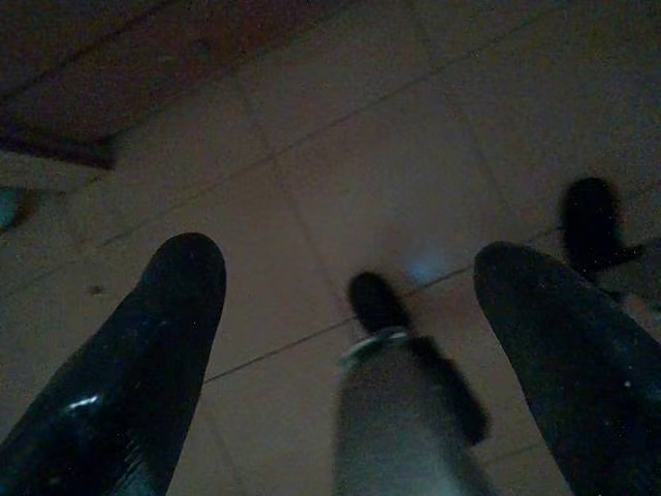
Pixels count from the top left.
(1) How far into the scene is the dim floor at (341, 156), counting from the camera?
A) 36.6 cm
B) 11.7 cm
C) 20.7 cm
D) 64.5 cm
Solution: D
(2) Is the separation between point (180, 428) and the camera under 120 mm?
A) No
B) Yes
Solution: B
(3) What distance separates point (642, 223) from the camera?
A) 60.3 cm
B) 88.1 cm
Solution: A
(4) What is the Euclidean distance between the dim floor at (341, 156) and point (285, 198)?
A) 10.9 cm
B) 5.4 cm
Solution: A
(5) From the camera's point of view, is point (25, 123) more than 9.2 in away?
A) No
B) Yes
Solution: B
